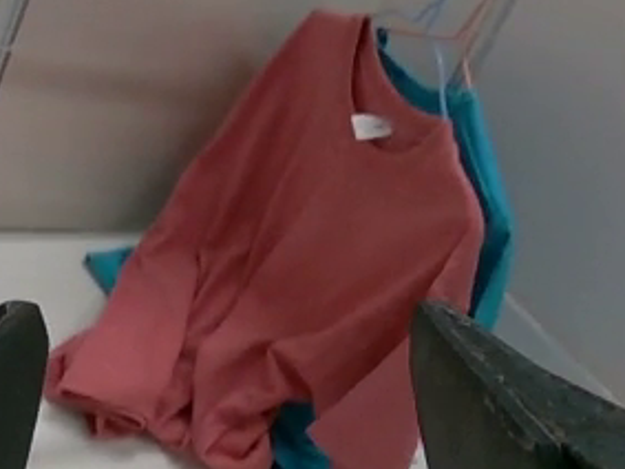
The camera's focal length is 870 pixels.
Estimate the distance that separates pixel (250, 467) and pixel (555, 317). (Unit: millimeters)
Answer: 414 mm
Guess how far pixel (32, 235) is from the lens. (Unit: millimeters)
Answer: 946 mm
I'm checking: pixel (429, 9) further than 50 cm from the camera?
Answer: yep
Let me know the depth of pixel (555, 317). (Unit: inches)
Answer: 39.1 in
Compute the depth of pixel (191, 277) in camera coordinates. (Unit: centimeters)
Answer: 92.2 cm
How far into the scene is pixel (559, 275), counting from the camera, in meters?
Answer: 0.989 m
